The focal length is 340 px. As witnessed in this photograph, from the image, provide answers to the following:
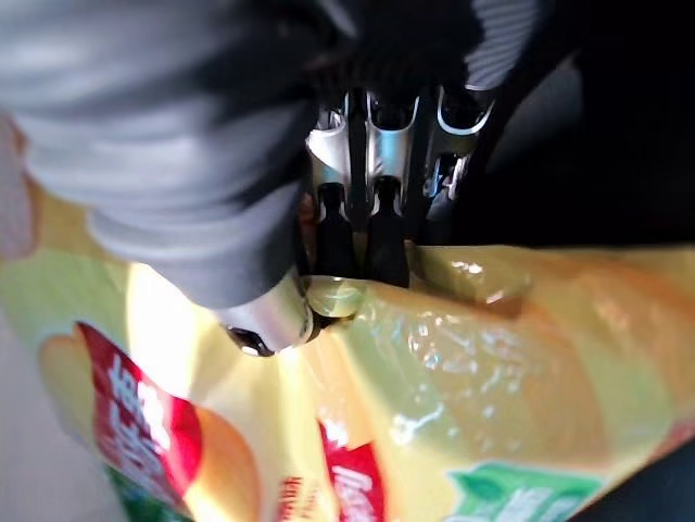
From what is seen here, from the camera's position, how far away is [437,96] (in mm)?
80

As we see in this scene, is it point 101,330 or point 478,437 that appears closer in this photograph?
point 478,437

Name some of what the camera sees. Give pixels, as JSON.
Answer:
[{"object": "chip bag", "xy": [467, 381]}]

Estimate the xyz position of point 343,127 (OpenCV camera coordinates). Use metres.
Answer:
(0.003, -0.038, 0.088)

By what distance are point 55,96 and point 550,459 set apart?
11.4 centimetres

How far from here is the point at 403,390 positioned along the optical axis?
0.280 feet

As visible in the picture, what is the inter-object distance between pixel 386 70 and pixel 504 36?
0.022m

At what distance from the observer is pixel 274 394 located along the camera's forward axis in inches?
3.93

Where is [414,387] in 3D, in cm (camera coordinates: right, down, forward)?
(2.0, 2.7, 8.5)

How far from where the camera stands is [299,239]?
0.310ft

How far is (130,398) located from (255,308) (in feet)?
0.283

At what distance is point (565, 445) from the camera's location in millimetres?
83

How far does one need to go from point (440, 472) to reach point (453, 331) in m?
0.038

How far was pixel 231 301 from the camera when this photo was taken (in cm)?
6.3

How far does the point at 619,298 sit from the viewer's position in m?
0.084

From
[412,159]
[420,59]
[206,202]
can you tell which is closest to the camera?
[206,202]

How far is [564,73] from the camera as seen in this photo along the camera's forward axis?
0.343 feet

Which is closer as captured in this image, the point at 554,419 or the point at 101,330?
the point at 554,419
